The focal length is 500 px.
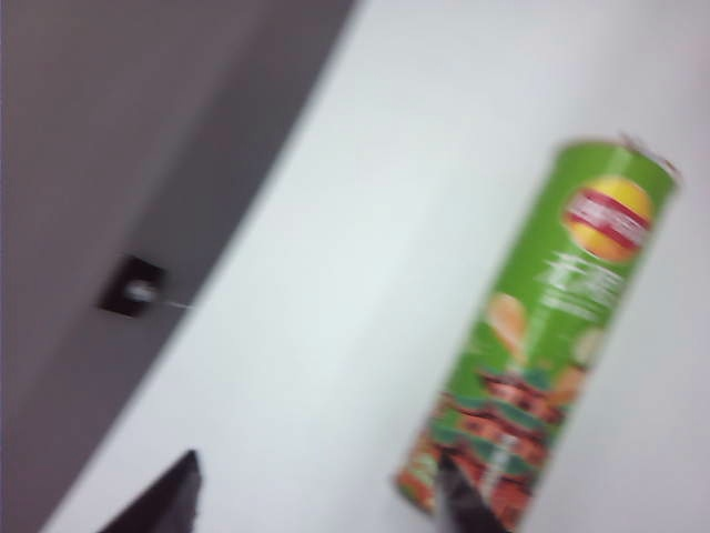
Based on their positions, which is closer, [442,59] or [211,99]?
[442,59]

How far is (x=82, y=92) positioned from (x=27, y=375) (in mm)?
367

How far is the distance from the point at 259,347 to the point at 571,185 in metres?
0.226

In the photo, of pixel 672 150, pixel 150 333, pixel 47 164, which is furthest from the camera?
pixel 150 333

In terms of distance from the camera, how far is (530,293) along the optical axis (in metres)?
0.251

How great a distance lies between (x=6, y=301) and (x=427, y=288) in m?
0.523

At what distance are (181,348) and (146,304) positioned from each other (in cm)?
47.2

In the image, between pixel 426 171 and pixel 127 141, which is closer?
pixel 426 171

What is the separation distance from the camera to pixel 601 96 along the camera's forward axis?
34.7 cm

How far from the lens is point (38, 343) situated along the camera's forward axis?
64.8 cm

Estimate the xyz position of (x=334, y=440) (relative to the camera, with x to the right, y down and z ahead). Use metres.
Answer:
(-0.019, 0.109, 0.320)

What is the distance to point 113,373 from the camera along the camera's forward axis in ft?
2.601

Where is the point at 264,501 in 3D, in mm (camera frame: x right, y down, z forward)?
(-63, 147, 320)

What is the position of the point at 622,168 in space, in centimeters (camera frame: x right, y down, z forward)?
(12.8, -4.9, 25.1)

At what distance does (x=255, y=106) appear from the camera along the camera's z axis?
32.59 inches

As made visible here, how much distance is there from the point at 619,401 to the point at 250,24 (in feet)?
2.317

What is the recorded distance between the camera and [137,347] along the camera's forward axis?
81.5 cm

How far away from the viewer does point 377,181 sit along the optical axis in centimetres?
37.3

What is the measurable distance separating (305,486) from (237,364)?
95 millimetres

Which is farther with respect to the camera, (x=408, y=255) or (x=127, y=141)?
(x=127, y=141)

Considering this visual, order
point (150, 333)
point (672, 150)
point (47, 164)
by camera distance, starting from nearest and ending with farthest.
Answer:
point (672, 150) → point (47, 164) → point (150, 333)

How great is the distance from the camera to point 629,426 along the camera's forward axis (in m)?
0.280

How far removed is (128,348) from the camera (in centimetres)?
79.7
